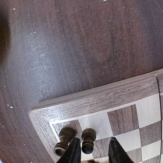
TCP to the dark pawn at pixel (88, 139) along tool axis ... 0.7cm
